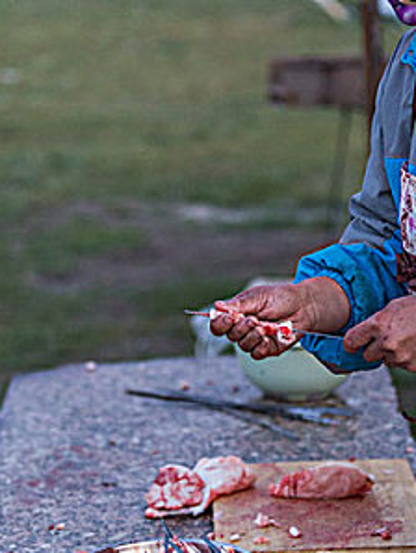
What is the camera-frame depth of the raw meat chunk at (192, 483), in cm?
261.9
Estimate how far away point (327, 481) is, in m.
2.56
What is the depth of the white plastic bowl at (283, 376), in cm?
329.3
